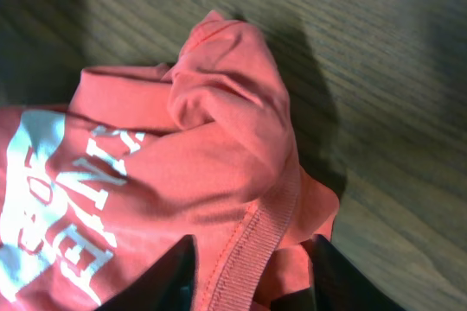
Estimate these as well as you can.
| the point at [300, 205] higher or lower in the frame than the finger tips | Higher. |
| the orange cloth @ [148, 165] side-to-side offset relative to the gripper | 0.06 metres to the left. |
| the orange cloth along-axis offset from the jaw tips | 0.07 metres. |
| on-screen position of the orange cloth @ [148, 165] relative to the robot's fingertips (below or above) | Above. |
